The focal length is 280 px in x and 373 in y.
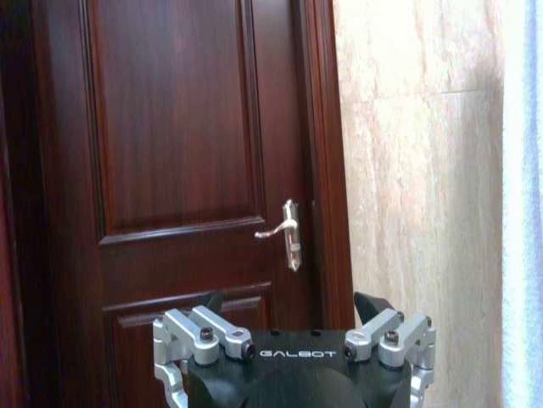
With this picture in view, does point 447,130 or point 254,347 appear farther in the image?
point 447,130

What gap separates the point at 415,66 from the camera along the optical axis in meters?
0.70

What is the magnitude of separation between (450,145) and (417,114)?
10.6cm

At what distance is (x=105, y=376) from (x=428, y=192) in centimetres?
90.1

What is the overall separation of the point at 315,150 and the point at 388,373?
583 mm

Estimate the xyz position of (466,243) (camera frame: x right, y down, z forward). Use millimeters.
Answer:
(488, 73, 701)

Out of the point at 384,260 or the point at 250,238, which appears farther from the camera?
the point at 250,238

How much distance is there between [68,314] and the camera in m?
0.70

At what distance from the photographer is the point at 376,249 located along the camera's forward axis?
68.0 cm

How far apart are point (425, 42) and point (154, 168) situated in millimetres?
745

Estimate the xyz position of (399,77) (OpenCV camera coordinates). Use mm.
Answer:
(312, -242, 694)

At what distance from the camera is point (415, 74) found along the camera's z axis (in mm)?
698

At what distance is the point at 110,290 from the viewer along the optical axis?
2.333 feet

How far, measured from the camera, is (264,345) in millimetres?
131

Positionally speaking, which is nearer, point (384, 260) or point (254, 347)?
point (254, 347)

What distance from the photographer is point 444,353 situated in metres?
0.69

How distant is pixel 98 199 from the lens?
0.71 metres

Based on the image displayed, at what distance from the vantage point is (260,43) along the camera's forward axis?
75.7cm

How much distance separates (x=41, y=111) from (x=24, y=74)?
0.224 ft

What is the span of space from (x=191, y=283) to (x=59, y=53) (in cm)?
56.0

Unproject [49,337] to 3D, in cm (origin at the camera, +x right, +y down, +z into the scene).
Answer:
(-56.1, 24.6, 67.7)
